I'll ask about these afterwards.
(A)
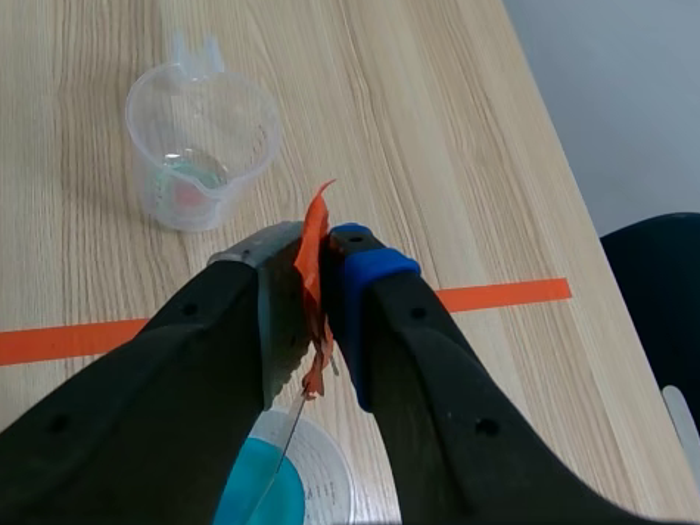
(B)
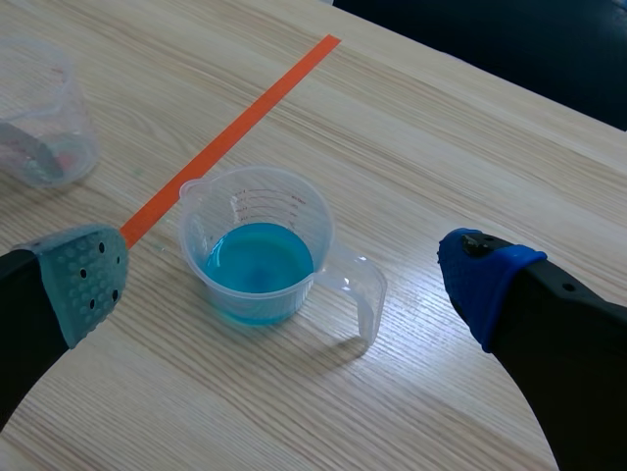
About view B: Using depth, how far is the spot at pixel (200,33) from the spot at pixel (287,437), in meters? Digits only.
0.452

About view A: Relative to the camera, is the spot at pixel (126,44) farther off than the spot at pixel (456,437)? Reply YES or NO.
YES.

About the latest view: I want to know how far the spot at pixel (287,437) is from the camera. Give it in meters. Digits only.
0.258

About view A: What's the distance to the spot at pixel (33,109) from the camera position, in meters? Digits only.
0.415

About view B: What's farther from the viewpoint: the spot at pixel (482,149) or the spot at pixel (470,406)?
spot at pixel (482,149)

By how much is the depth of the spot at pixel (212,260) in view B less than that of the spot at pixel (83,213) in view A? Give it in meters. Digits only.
0.110

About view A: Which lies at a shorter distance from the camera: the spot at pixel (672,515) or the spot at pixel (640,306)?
spot at pixel (672,515)

